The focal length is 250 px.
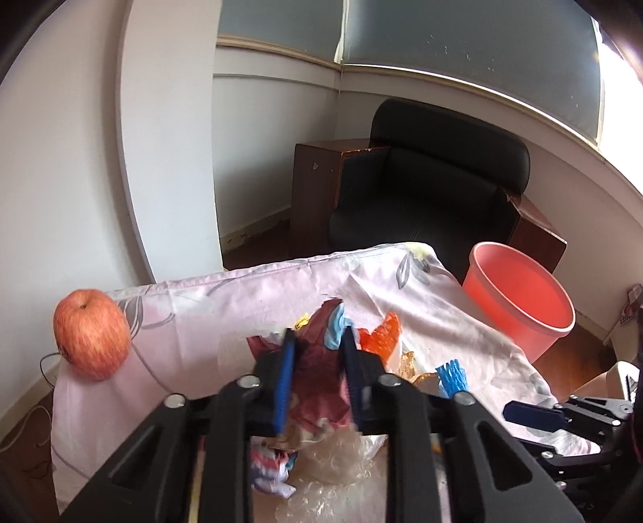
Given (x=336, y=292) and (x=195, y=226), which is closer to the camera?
(x=336, y=292)

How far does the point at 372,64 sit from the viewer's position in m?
1.023

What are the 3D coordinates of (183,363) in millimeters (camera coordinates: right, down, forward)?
(-122, 81, 189)

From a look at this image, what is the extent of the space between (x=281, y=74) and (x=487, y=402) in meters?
1.288

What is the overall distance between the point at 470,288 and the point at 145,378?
412 mm

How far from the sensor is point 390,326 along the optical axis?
0.526 ft

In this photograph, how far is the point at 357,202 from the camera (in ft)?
2.802

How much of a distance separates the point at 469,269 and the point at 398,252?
0.124m

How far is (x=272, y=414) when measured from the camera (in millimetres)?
65

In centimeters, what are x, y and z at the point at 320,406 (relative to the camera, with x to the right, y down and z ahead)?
(0.1, 5.8, 9.7)

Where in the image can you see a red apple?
(91, 334)

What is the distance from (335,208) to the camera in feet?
2.622

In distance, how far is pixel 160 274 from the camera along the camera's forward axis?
67.0 cm

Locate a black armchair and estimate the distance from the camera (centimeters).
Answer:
(434, 185), 95.7 centimeters

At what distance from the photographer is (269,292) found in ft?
0.873

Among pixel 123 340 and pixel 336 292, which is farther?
pixel 336 292

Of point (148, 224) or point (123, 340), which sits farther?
point (148, 224)

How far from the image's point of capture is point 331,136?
4.705ft

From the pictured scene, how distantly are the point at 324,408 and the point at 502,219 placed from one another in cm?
85.4
